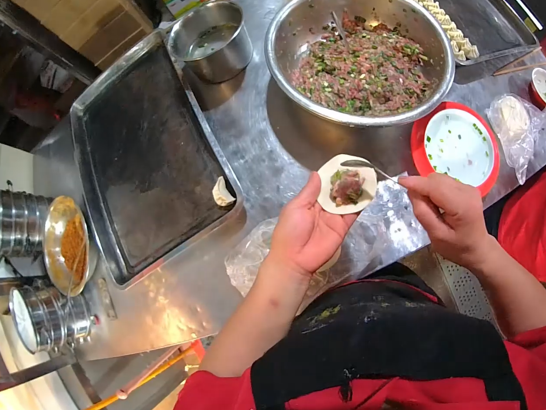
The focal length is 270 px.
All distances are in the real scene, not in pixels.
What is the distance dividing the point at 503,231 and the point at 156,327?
905 millimetres

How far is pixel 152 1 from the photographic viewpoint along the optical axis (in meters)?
1.44

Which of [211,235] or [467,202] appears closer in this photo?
[467,202]

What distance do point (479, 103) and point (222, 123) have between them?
0.58 m

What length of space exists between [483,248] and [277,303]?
0.23 m

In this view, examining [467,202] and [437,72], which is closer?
[467,202]

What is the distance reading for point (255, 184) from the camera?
0.52 meters

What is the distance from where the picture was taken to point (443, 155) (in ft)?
1.38

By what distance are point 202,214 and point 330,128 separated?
32.6 cm

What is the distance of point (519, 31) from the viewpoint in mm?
369

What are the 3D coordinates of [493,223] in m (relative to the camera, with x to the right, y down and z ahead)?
(0.603, 0.061, 0.551)

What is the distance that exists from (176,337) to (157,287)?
0.12m

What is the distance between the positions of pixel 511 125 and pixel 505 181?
13.9 cm

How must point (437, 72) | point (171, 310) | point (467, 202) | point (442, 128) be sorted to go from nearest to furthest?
1. point (467, 202)
2. point (437, 72)
3. point (442, 128)
4. point (171, 310)

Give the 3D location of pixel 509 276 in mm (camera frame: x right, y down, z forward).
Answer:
(255, 84, 200)

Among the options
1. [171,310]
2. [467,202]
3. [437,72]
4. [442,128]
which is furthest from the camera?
[171,310]

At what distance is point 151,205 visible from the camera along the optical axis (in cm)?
57.3

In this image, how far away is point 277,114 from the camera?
0.62 metres

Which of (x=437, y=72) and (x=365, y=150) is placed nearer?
(x=437, y=72)

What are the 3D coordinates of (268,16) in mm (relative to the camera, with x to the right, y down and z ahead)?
(-25, -472, 552)

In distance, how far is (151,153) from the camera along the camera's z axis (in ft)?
1.94

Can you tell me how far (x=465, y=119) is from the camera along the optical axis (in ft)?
1.34

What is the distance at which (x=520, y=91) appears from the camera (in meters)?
0.41
